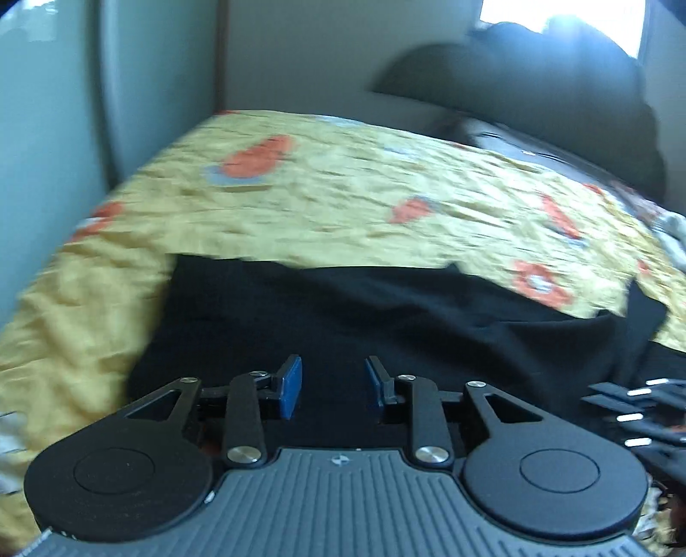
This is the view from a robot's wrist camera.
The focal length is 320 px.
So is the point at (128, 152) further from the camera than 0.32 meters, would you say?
yes
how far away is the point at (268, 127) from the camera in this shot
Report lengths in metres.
~0.605 meters
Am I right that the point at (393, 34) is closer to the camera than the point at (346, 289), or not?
no
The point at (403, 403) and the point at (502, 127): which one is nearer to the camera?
the point at (403, 403)
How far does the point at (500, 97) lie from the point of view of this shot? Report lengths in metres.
~1.167 meters
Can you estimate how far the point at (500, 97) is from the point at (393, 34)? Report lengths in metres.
~0.571 meters
